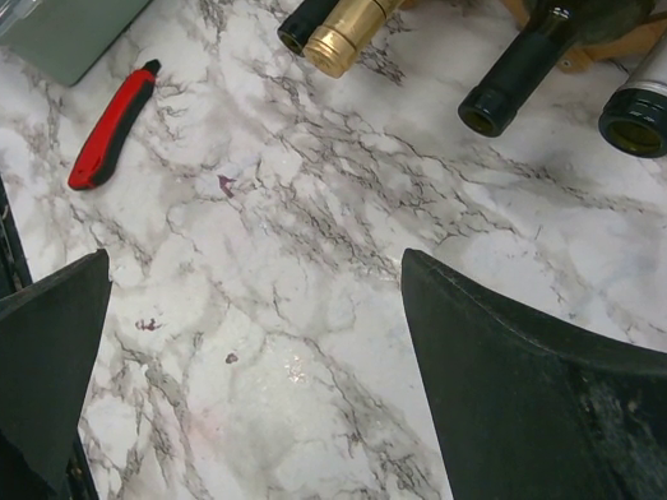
Operator: To close the sideways distance to the red box cutter, should the arm shift left or right as seen by the wrist camera?
Robot: left
Operator: To lose sight of the red box cutter as quickly as possible by panning, which way should the camera go, left or right?
Robot: right
